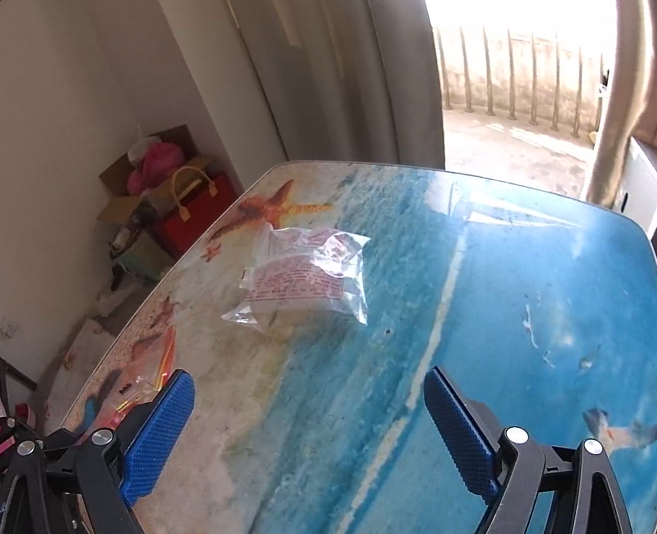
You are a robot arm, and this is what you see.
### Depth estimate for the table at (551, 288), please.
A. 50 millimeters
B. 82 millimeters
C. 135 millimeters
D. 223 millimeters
D

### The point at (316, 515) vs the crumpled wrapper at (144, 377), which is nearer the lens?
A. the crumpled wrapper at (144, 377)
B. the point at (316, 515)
B

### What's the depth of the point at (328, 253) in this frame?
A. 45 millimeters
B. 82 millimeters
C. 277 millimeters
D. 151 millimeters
C

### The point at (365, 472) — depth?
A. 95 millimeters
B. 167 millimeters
B

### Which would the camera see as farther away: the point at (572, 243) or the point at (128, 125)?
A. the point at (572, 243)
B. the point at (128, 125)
B

